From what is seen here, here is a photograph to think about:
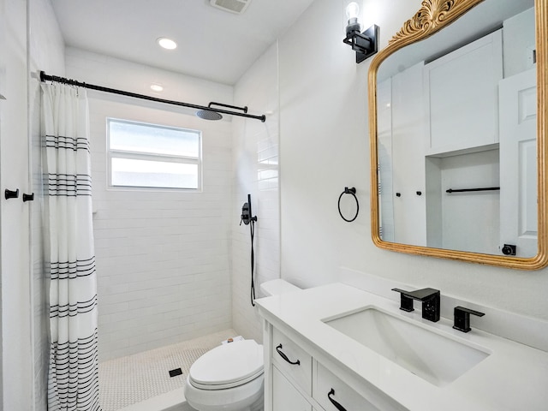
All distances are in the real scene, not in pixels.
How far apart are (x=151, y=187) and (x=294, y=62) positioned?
5.71 ft

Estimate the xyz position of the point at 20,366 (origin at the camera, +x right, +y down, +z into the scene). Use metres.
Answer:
(-1.07, 0.68, 1.08)

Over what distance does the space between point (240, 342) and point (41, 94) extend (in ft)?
6.52

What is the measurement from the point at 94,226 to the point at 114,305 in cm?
73

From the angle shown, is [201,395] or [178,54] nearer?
[201,395]

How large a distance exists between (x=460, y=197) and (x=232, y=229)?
7.50 ft

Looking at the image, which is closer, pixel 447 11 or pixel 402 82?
pixel 447 11

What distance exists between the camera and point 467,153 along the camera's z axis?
36.7 inches

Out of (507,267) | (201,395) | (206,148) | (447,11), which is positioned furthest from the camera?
(206,148)

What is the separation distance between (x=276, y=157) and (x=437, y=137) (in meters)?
1.23

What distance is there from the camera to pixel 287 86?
1.96 metres

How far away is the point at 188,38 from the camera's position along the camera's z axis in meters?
2.05

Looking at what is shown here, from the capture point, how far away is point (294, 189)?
1.89m

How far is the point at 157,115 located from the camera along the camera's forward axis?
2539 millimetres

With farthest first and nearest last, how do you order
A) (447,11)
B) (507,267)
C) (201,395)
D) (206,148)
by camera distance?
(206,148), (201,395), (447,11), (507,267)

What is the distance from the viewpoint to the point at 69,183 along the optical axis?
1.53m

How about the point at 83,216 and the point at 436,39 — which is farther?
the point at 83,216

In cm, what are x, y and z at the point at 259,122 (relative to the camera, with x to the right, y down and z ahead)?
(-14, -76, 235)

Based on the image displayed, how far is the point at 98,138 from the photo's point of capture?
227 centimetres

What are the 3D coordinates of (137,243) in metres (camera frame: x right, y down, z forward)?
(-1.29, 0.36, 2.42)

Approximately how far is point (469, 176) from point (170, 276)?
2525mm

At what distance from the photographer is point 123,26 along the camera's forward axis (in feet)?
6.32

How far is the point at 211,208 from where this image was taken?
9.18 ft
